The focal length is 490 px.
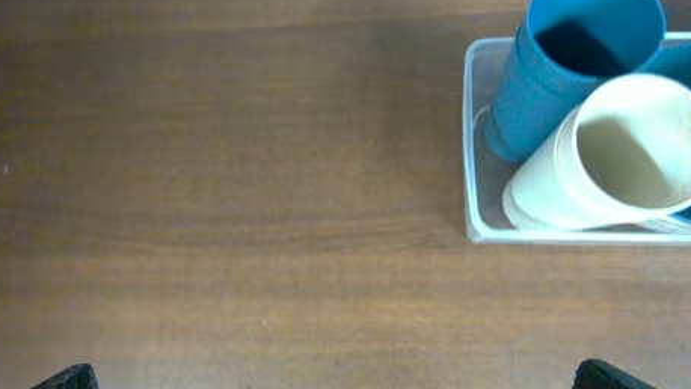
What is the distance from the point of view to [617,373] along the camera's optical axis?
8.3 cm

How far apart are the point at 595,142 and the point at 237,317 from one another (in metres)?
0.372

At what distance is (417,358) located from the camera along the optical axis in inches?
18.64

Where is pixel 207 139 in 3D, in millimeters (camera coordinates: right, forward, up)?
(-157, 559, 62)

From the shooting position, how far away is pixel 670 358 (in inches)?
17.89

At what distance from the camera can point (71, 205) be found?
21.66 inches

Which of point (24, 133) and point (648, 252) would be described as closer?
point (648, 252)

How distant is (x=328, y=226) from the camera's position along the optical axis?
51.8 cm

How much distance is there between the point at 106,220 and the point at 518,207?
1.428ft

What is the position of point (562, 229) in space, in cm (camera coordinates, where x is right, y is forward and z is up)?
(17.8, 40.3, -2.9)

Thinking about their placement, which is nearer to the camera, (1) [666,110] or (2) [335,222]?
(1) [666,110]

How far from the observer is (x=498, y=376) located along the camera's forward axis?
0.463 metres

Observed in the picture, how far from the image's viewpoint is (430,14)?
581mm

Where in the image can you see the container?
(476, 139)

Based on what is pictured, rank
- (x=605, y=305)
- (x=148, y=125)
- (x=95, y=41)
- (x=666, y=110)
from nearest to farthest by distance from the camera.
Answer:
(x=666, y=110), (x=605, y=305), (x=148, y=125), (x=95, y=41)

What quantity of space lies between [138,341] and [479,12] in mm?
525

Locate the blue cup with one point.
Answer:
(580, 47)

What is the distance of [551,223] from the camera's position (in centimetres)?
41.0

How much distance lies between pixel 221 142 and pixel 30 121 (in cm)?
24.1
